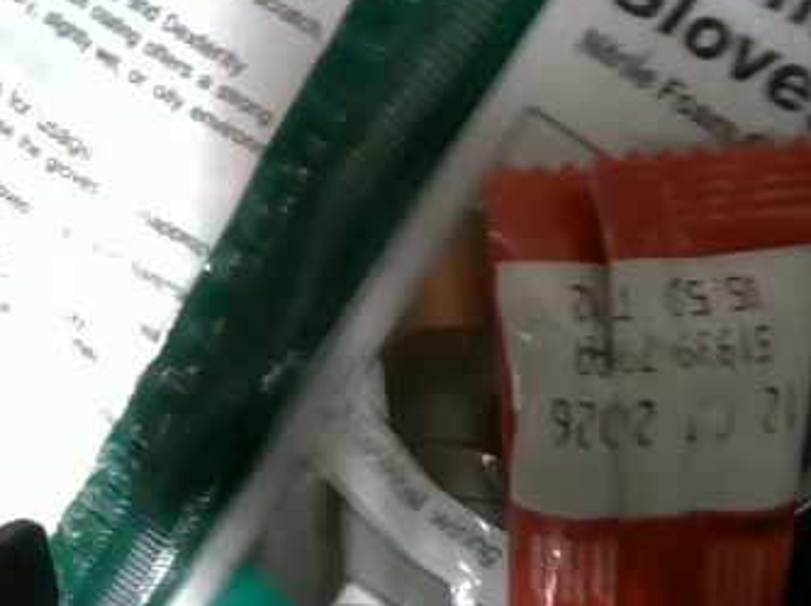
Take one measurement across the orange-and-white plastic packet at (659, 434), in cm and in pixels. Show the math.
Real size ≈ 2.9 cm
Opposite edges: (512, 434), (802, 434)
Size in the image = 802 - 512 = 290 px
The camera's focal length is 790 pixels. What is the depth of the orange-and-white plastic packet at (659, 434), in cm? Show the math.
Depth = focal length * real size / size in the image = 790 * 2.9 / 290 = 7.9 cm
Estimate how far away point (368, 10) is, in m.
0.09
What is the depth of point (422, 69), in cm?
9.3
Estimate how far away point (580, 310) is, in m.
0.08
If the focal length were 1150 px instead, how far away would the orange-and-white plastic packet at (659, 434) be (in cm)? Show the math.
Depth = focal length * real size / size in the image = 1150 * 2.9 / 290 = 11.5 cm
